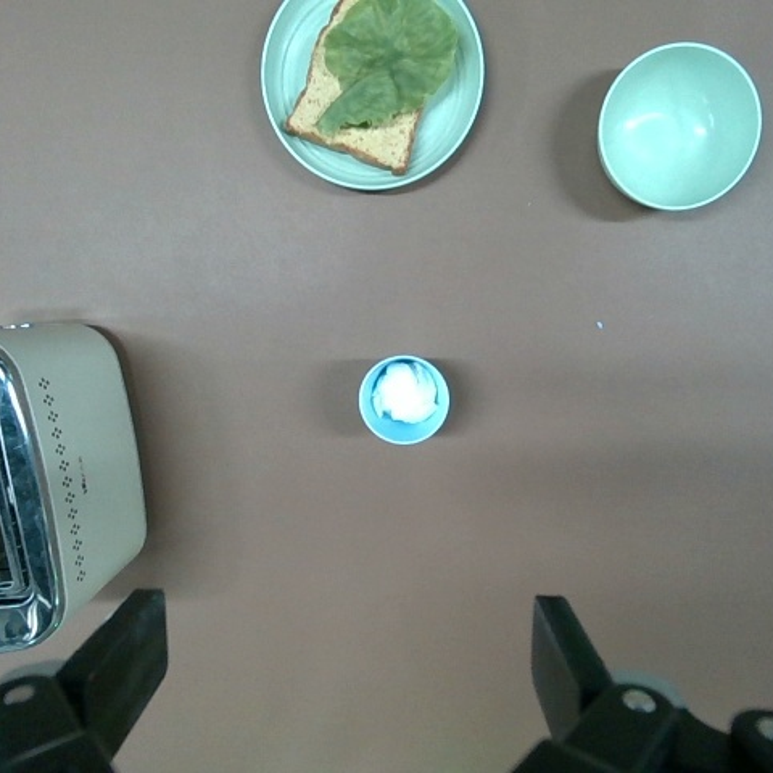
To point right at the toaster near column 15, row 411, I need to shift 0.266 m to the left and 0.023 m up.
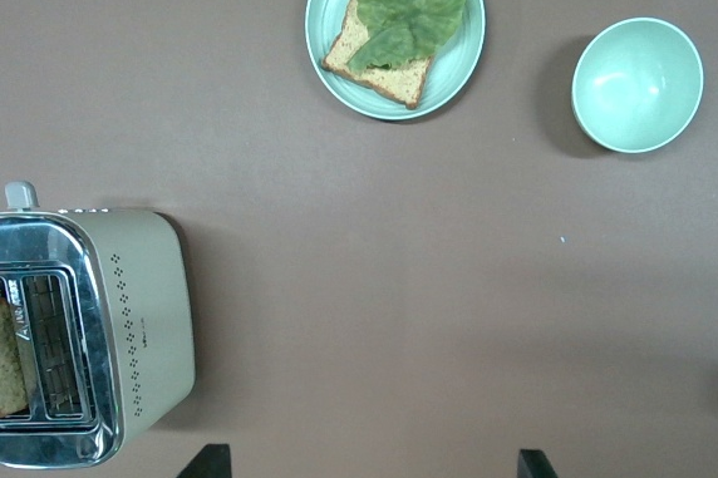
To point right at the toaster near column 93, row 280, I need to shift 0.278 m to the left and 0.048 m up.
